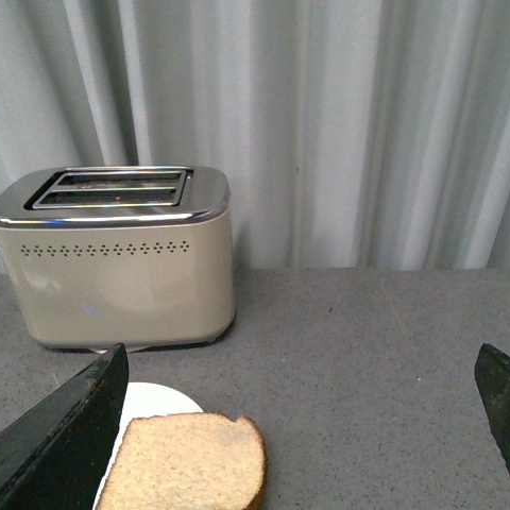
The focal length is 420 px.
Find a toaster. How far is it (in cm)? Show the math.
Location: (117, 252)
Endpoints: (4, 262), (230, 254)
Apparent span = √((230 - 4)² + (262 - 254)²) = 226 px
True span ≈ 23.6 cm
Depth = focal length · true span / apparent span = 420 · 23.6 / 226 = 43.9 cm
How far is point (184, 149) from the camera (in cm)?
63.2
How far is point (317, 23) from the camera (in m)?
0.535
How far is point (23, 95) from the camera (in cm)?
52.3
